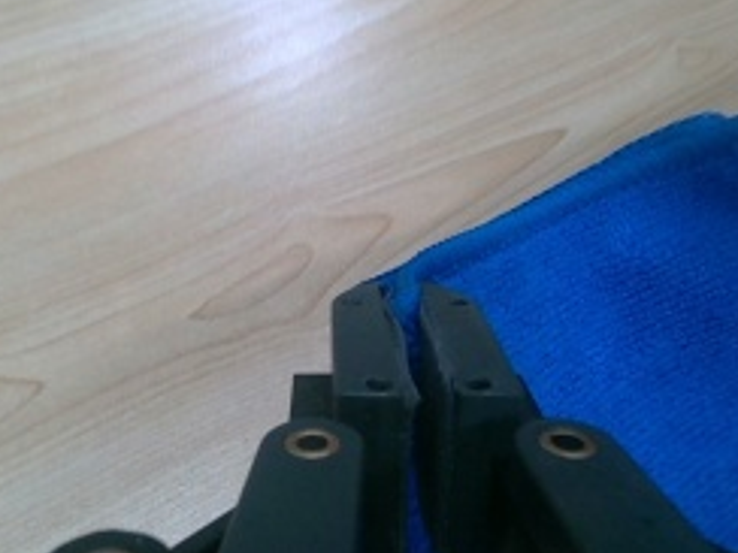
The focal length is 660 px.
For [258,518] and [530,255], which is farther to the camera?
[530,255]

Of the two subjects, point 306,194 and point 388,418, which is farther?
point 306,194

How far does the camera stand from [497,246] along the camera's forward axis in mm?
135

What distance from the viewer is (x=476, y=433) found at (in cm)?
7.6

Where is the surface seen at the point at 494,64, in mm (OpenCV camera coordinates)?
(43, -73, 232)

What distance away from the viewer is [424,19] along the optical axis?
0.792 feet

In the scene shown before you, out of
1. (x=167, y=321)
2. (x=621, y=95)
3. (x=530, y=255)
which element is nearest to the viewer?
(x=530, y=255)

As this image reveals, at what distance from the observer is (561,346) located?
0.432 feet

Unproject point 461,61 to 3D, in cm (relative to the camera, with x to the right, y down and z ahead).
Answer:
(3.1, -7.3, 23.0)

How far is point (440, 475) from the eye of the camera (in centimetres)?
7.8

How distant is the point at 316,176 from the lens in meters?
0.19

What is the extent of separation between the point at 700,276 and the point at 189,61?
6.33 inches

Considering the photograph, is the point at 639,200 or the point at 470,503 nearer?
the point at 470,503

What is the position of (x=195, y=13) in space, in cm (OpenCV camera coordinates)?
(-6.0, -9.0, 22.5)

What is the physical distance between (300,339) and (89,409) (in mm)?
51

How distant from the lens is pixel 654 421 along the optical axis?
0.13 m

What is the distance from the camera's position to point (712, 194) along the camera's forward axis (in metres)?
0.14

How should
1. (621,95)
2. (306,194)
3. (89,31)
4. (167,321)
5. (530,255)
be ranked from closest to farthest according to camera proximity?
1. (530,255)
2. (167,321)
3. (306,194)
4. (89,31)
5. (621,95)

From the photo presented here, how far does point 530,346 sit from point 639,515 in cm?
7.3

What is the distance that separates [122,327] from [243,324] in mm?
29

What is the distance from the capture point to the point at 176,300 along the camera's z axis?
0.529 feet
